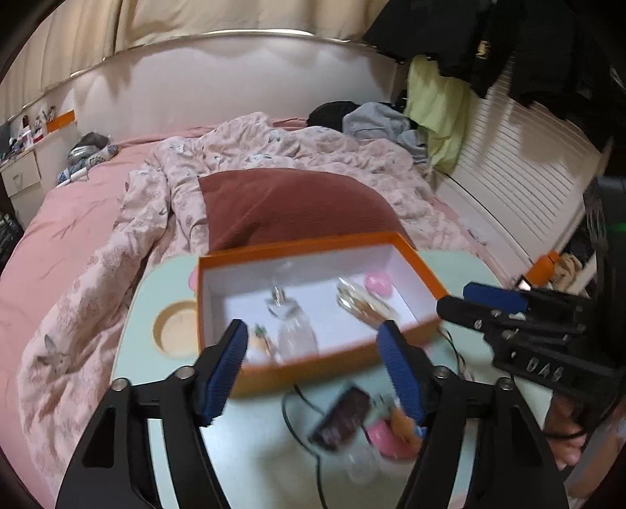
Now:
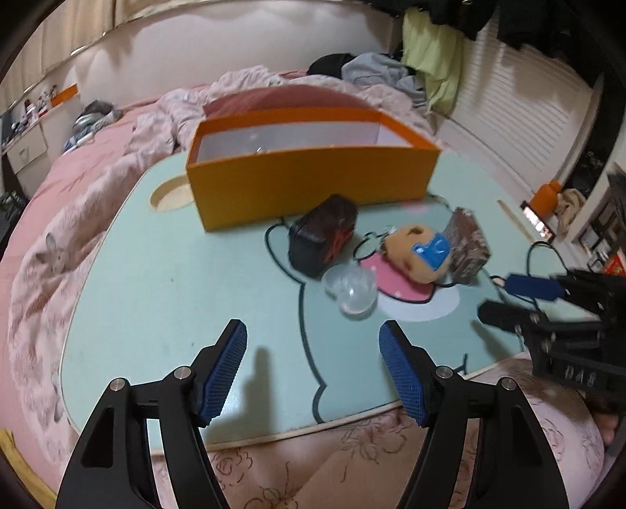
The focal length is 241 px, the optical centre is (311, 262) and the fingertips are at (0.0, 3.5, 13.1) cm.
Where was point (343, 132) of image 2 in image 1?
[356, 257]
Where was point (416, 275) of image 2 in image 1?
[413, 447]
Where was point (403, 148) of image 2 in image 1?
[414, 326]
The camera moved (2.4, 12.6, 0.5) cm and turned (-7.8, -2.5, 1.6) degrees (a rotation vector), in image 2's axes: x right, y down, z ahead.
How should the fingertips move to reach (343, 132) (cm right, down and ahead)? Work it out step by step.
Same point in image 1: (356, 257)
Lens distortion: too large to triangulate
Estimated depth ≈ 28.7 cm
Right of the camera ≈ 4.3 cm
Down from the camera ≈ -17.3 cm
From the fingertips = (right, down, depth) - fingertips = (4.3, -17.3, 28.7) - (0.0, 3.5, 13.1) = (4.3, -20.8, 15.6) cm
If I closed now, would that point be between the fingertips? no
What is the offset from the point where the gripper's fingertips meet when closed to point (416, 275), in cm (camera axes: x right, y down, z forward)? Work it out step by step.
Same point in image 1: (413, 447)
Lens distortion: too large to triangulate
Estimated depth ≈ 15.9 cm
Right of the camera ≈ 7.5 cm
Down from the camera ≈ 0.9 cm
From the fingertips = (right, down, depth) - fingertips = (7.5, 0.9, 15.9) - (0.0, 3.5, 13.1) = (7.5, -2.6, 2.8) cm
If I closed now, would that point be between the fingertips? no
